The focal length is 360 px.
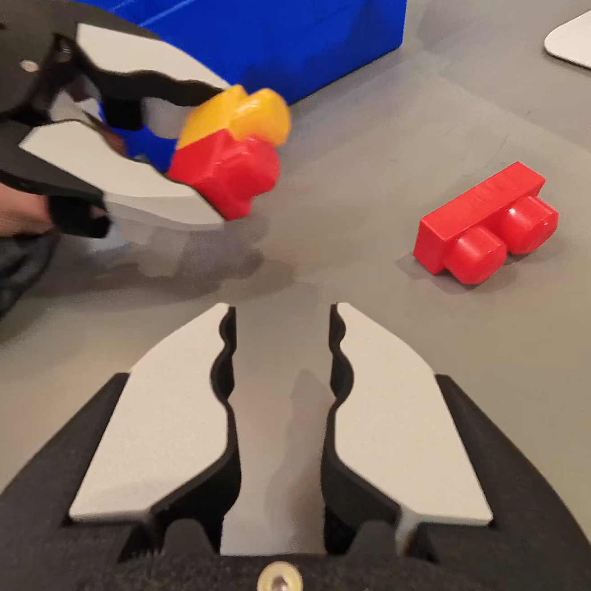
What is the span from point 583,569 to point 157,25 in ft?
1.130

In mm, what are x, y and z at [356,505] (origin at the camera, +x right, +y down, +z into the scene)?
(12, 41, 66)

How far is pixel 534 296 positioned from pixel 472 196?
6.1 cm

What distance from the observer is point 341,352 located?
9.9 cm

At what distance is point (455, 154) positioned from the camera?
0.897 feet

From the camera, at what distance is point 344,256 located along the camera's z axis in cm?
23.8

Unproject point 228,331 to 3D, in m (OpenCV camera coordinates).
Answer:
(-0.022, 0.013, 0.115)

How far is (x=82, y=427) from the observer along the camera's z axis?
73 millimetres

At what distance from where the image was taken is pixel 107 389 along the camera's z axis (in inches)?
3.30

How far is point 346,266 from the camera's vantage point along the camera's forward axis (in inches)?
9.17

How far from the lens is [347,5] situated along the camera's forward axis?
1.092 feet

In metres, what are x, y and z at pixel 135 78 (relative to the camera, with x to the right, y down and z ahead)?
(-0.084, -0.110, 0.202)

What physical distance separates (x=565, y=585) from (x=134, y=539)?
6.6 centimetres

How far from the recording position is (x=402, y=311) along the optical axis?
0.205 m

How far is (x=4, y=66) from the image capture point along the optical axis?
0.573 feet
